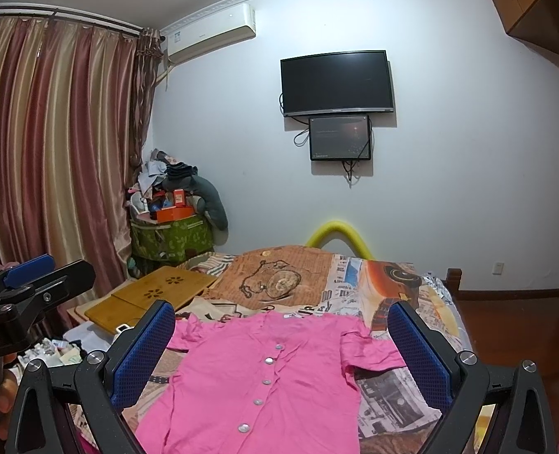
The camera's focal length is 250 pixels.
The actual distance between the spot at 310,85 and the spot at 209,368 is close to 5.4 feet.
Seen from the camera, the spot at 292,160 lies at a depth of 5.6 feet.
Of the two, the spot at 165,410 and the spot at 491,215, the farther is the spot at 491,215.
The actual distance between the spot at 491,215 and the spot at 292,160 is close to 4.8 feet.
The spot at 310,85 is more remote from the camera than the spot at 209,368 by 3.5 feet.
